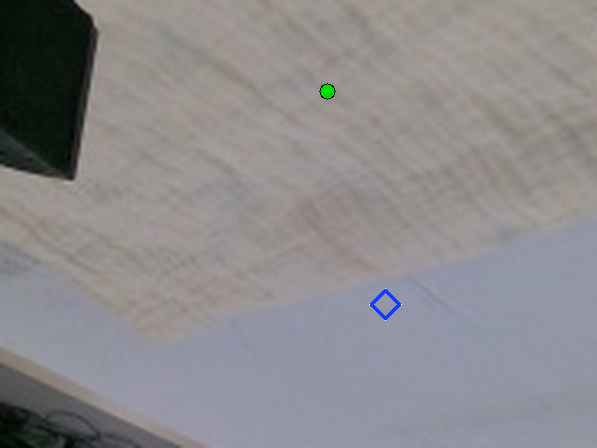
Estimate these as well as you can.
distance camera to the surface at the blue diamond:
31.7 cm
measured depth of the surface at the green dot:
21.7 cm
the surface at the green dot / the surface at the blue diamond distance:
13.0 cm
